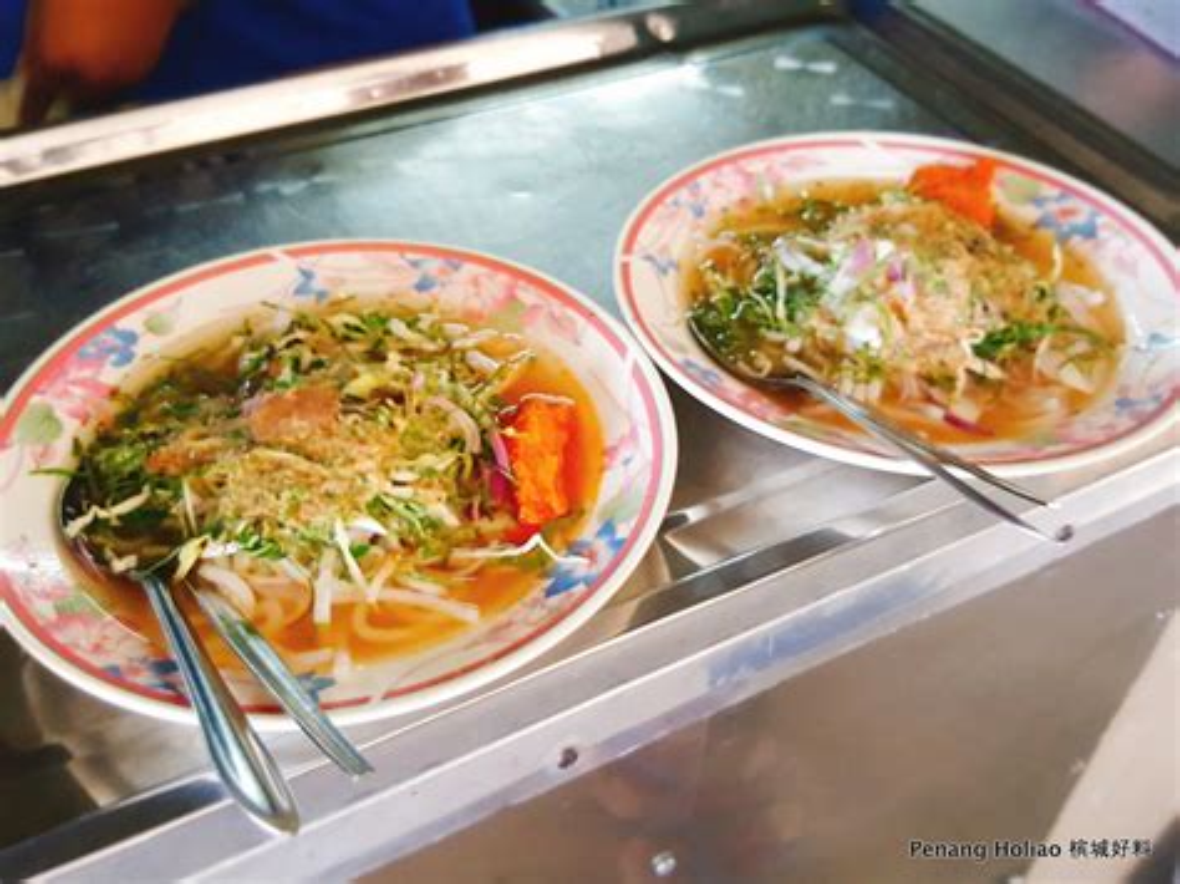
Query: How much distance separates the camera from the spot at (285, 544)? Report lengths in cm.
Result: 54
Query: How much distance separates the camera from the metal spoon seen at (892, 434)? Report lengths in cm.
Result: 57
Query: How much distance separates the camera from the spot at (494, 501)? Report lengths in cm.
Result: 57
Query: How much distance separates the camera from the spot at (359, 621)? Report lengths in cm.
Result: 53
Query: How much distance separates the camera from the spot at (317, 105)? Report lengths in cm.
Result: 74
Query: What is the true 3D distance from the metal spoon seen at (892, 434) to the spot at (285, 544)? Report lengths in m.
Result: 0.20
